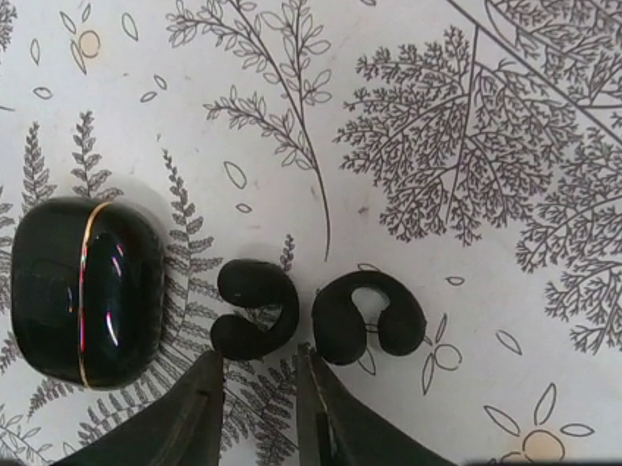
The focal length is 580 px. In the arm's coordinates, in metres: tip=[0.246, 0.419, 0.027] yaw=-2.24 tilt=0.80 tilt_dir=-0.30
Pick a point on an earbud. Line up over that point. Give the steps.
Earbud: pixel (341, 333)
Spot straight below the gripper: (267, 357)
Gap right in the image ≈ 0.020 m
Gap up in the image ≈ 0.009 m
Image right, in the arm's axes = (cos(yaw), sin(yaw)) = (cos(-2.24), sin(-2.24)) = (-0.620, -0.784)
Image up, in the arm's axes = (-sin(yaw), cos(yaw)) = (0.784, -0.620)
Move = gap right × image right + gap up × image up = 0.020 × (-0.620, -0.784) + 0.009 × (0.784, -0.620) = (-0.005, -0.021) m
Goal = tip + move = (0.246, 0.419) + (-0.005, -0.021) = (0.241, 0.398) m
Length of the move = √((-0.005)² + (-0.021)²) = 0.022 m
Lined up to begin with (within 0.02 m)? 0.022 ≥ 0.02, so no
